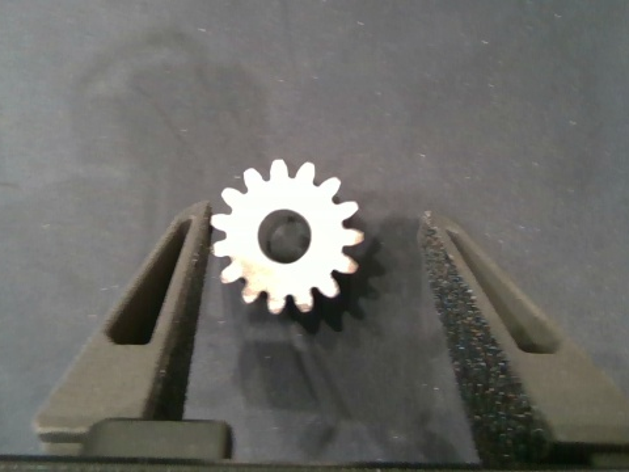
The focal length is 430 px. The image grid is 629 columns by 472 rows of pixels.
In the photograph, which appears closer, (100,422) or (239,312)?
(100,422)

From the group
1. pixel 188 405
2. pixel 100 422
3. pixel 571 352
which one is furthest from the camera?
pixel 188 405

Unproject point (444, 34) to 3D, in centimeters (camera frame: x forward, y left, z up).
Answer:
(14.2, -4.2, 6.6)

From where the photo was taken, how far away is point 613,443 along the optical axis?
6.6 cm

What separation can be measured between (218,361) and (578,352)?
9.9 cm

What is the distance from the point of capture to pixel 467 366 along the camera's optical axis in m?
0.094

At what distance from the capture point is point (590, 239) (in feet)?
0.459

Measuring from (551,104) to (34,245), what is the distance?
0.176m

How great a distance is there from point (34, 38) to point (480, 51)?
15.2 centimetres

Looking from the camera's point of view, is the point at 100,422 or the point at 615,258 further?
the point at 615,258

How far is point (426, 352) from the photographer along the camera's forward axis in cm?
13.7

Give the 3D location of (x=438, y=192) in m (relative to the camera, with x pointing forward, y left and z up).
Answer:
(0.139, -0.039, 0.014)

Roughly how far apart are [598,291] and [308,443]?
103 mm

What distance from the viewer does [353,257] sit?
0.138m

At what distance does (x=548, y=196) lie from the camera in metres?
0.140

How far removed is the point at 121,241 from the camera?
5.40 inches

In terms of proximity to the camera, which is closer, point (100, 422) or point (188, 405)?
point (100, 422)

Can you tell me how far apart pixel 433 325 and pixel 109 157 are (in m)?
0.120

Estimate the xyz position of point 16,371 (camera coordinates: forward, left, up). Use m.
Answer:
(0.134, 0.100, -0.046)

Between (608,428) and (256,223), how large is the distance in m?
0.082

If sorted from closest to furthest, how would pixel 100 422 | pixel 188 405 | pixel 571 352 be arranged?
pixel 100 422 < pixel 571 352 < pixel 188 405

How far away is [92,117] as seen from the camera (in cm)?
13.9

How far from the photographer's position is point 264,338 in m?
0.137
